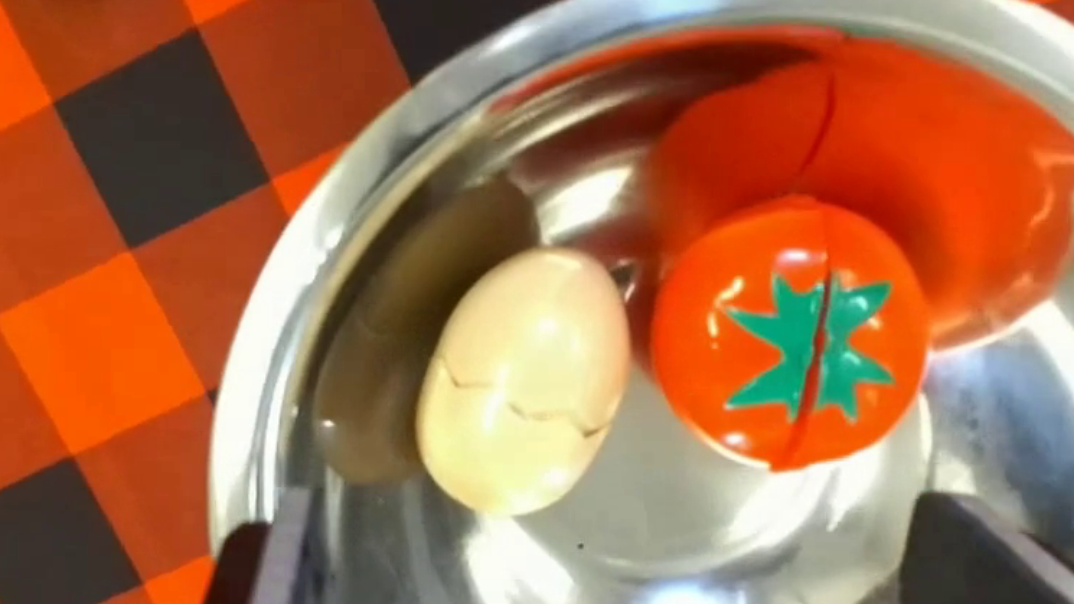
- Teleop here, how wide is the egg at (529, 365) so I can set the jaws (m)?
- Roughly 0.04 meters.
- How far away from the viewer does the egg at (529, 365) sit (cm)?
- Around 23 centimeters.
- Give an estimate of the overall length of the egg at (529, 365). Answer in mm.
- Estimated 61 millimeters.
